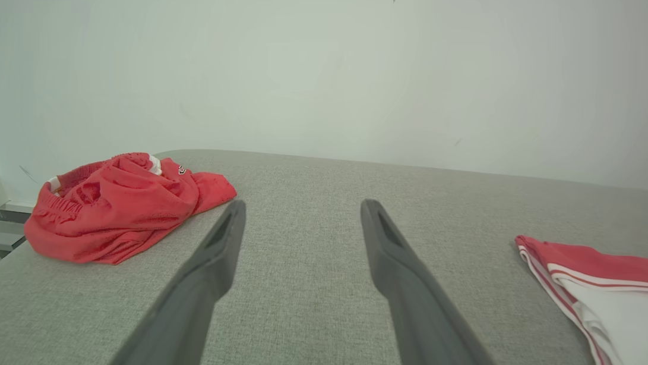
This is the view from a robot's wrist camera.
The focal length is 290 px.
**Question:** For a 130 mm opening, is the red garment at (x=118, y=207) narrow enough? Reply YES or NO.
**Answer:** YES.

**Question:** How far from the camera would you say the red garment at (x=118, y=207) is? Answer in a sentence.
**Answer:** The camera is 246 mm from the red garment at (x=118, y=207).

